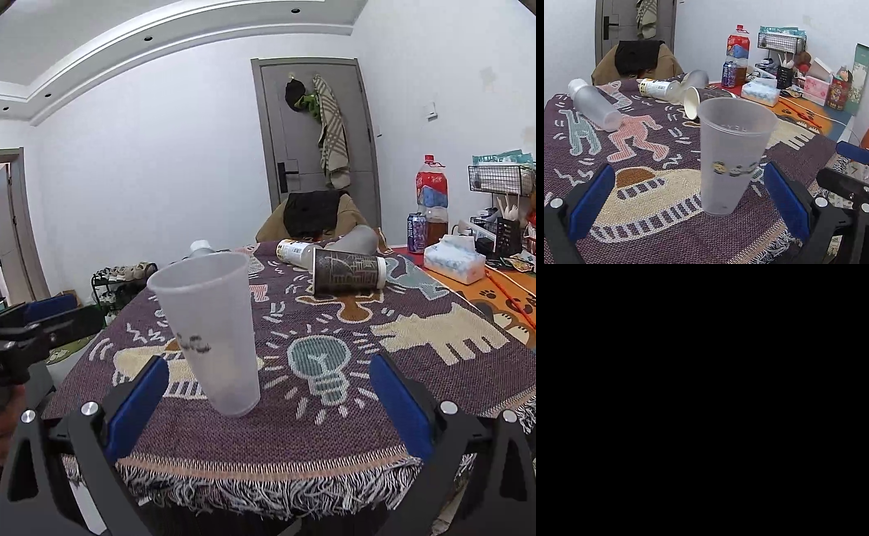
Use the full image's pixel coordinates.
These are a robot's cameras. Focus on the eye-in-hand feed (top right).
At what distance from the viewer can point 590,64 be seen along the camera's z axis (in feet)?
4.84

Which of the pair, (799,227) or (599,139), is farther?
(599,139)

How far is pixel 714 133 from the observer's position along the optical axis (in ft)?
0.57

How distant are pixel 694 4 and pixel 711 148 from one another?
6.041 ft

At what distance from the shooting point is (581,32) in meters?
1.26

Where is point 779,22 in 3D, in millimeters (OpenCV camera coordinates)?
(496, -690, 997)

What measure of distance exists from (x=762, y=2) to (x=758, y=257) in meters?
1.38

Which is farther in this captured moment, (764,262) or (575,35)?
(575,35)

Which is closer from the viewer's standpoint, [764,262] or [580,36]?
[764,262]

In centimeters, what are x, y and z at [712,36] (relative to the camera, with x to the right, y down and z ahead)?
(7.0, -83.5, 149.8)

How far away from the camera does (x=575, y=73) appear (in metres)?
1.41

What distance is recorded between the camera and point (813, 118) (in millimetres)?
641

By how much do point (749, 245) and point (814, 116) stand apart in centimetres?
61.4

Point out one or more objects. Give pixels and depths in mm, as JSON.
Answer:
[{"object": "frosted bottle", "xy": [595, 105], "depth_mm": 396}, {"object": "chair", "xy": [670, 62], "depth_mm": 1068}, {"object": "frosted plastic cup", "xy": [732, 154], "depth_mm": 180}, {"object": "grey cup", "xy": [698, 79], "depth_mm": 660}, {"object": "labelled bottle", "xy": [658, 89], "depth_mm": 583}]

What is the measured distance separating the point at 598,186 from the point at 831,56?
1.15 metres

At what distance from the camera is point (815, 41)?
85.9 centimetres

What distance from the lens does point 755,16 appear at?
43.77 inches

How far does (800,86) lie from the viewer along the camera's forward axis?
2.970ft
